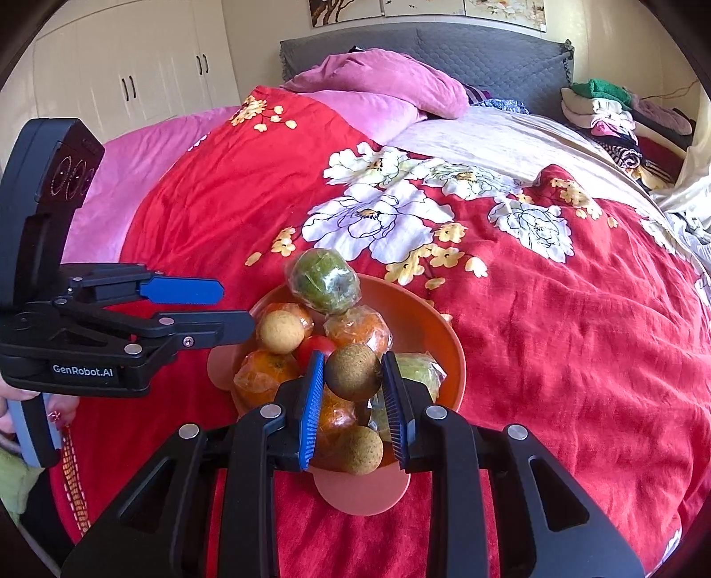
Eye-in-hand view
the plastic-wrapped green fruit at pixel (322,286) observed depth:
16 cm.
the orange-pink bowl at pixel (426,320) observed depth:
17 cm.
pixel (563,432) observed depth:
11 cm.
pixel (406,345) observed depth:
17 cm.
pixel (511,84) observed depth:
110 cm.
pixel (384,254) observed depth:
23 cm.
